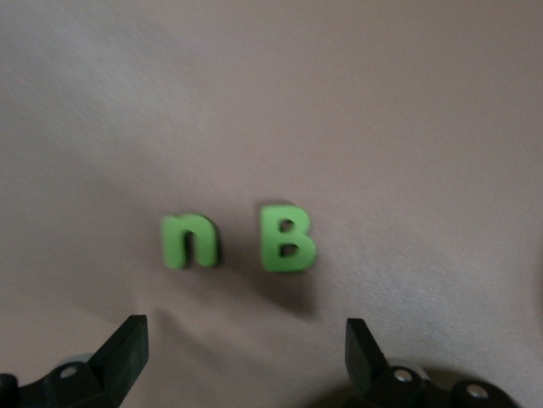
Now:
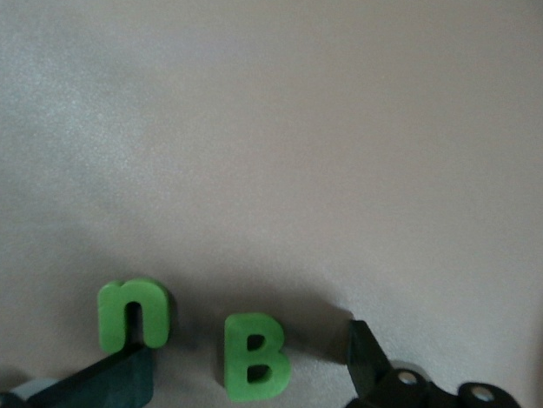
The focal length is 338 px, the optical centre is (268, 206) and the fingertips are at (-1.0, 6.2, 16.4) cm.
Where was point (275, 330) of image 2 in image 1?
[302, 217]
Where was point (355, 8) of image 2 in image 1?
out of view
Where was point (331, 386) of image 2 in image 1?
[352, 268]
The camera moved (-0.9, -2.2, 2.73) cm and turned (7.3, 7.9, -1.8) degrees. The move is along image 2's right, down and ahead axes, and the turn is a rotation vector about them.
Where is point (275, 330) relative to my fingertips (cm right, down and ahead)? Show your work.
Same point in image 1: (302, 217)
Lens distortion: small
Corrected for the turn = (302, 217) rotated by (-7.3, -7.9, 1.8) degrees = (254, 261)
Shift in y = 261 - 330 = -69 px
Pixels from centre = 261 - 206 = 55 px
Depth = (focal length · move down - pixels from centre · move ahead) / shift = (338 · (-2.2) - 55 · 2.73) / (-69) = (-743.6 - 150.15) / (-69) = -893.75 / (-69) = 13.0 cm
Right of the camera = (x - centre x) · depth / focal length = (275 - 268) · 13.0 / 338 = 0.3 cm
Down from the camera = (y - centre y) · depth / focal length = (330 - 206) · 13.0 / 338 = 4.8 cm
Offset = (right, down, depth) - fingertips = (0.3, 4.8, 13.0) - (-1.0, 6.2, 16.4) = (1.3, -1.4, -3.4) cm
Is that point where the fingertips would close? maybe
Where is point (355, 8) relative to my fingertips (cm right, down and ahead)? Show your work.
Same point in image 1: out of view, so can't triangulate
Depth by eye ≈ 15.5 cm
Right of the camera = (x - centre x) · depth / focal length = (355 - 268) · 15.5 / 338 = 4.0 cm
Down from the camera = (y - centre y) · depth / focal length = (8 - 206) · 15.5 / 338 = -9.1 cm
Offset = (right, down, depth) - fingertips = (4.0, -9.1, 15.5) - (-1.0, 6.2, 16.4) = (5.0, -15.3, -0.9) cm
Is that point where the fingertips would close? no
